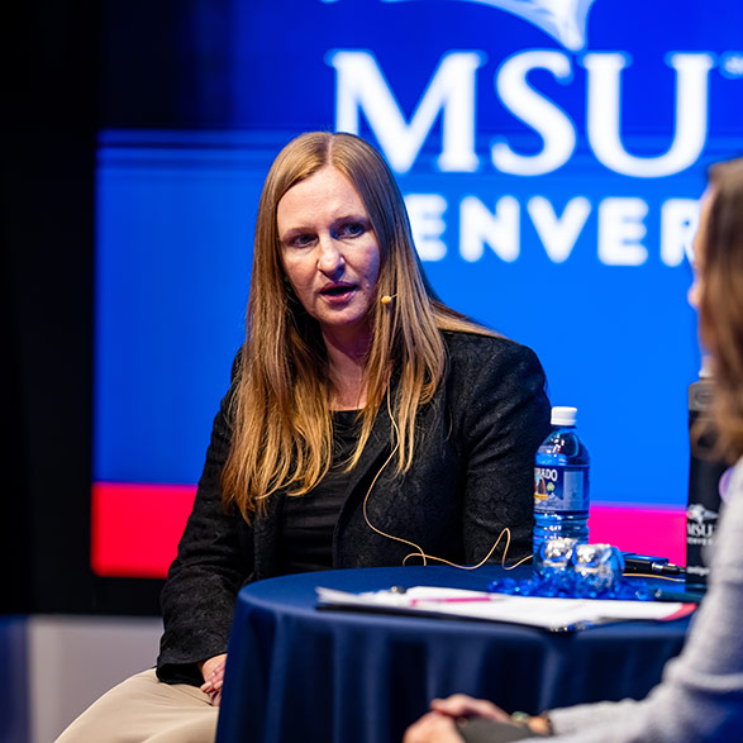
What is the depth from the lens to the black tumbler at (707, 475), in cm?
486.1
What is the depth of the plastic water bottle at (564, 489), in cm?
508.3
